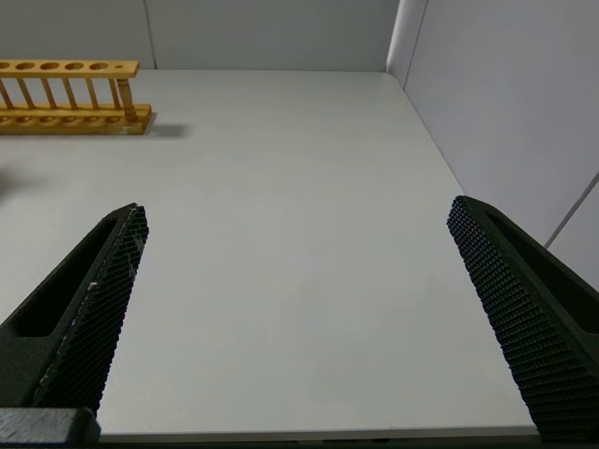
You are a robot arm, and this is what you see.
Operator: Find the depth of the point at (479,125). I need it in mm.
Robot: 462
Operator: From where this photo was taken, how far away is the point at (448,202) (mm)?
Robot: 474
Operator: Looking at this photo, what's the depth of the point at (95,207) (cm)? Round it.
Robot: 42
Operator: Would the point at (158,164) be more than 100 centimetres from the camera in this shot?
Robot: no
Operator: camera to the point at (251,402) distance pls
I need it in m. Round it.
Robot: 0.28
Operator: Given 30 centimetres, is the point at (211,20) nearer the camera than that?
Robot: no
